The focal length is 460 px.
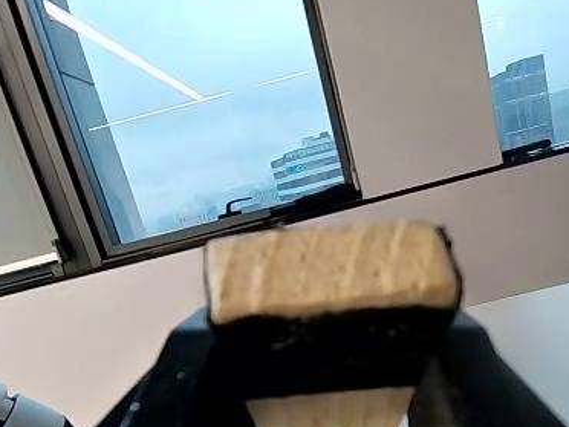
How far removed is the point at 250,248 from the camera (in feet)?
0.229

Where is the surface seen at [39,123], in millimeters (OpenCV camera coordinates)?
(-734, -262, 1569)

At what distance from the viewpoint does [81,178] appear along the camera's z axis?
160.7 centimetres

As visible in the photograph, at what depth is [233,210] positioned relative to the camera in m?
1.611

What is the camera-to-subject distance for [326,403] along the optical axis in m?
0.079

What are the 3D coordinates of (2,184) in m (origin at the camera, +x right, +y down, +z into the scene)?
(-0.856, -0.078, 1.577)

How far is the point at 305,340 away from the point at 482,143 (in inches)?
55.89

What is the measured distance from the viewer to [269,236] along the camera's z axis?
0.070 meters

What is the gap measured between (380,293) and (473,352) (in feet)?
0.062

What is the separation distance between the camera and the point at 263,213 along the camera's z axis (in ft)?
4.977

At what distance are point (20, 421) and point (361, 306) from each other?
1.232 feet

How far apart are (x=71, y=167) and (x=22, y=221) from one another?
0.223 m

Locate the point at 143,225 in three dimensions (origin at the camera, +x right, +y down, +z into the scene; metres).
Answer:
(-0.468, 0.048, 1.641)

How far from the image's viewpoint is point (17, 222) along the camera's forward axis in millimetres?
1579

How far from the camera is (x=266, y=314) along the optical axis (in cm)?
6.4

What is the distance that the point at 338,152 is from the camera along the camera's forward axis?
4.953 ft

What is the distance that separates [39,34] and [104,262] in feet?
2.301
